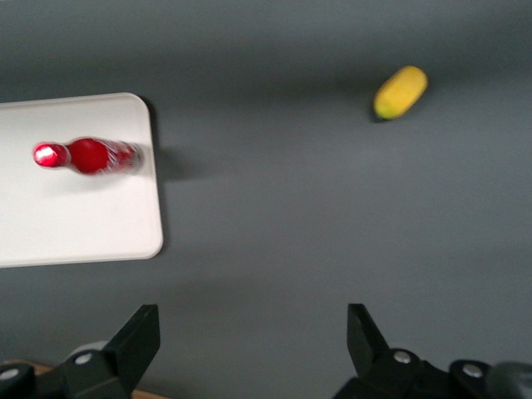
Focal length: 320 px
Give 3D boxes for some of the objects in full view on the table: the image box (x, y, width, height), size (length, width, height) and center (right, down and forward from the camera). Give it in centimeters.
yellow mango: [373, 66, 55, 54], [8.2, 5.0, 4.9], [19.4, -15.7, 47.2] cm

